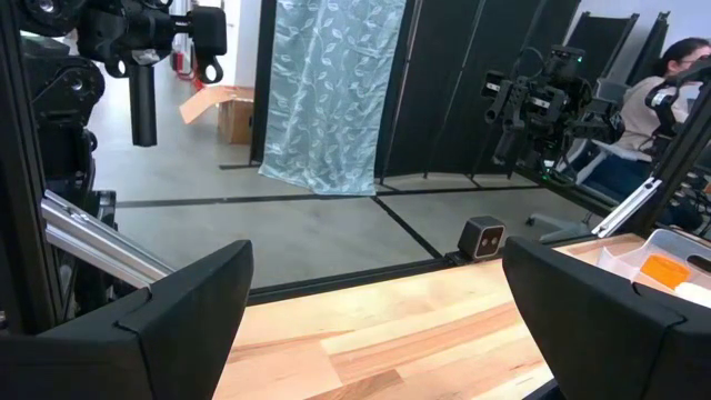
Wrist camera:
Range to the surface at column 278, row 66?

roughly 2.39 m

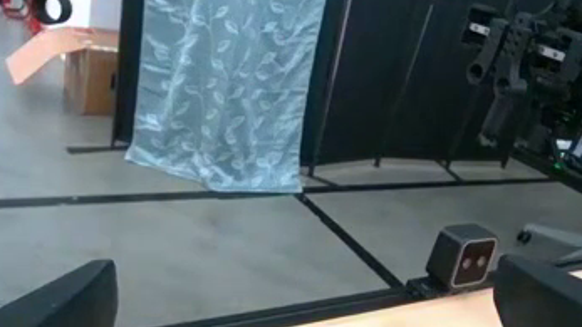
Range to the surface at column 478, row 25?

roughly 0.79 m

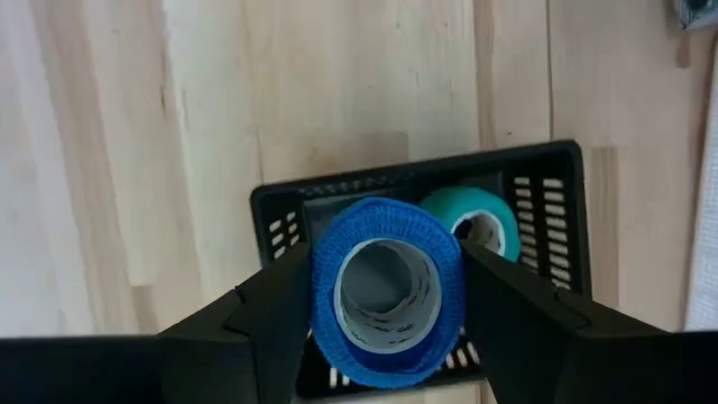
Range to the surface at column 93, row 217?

roughly 0.22 m

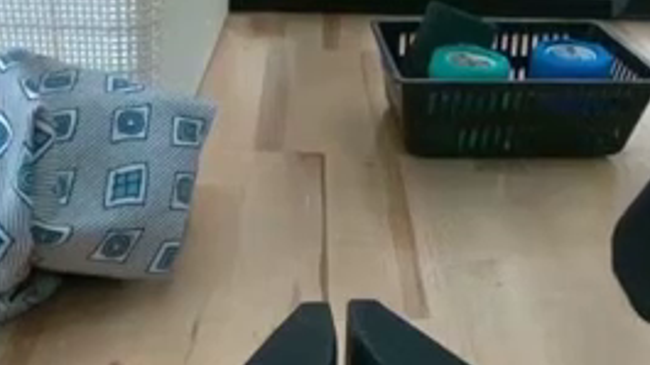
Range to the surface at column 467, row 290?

roughly 0.38 m

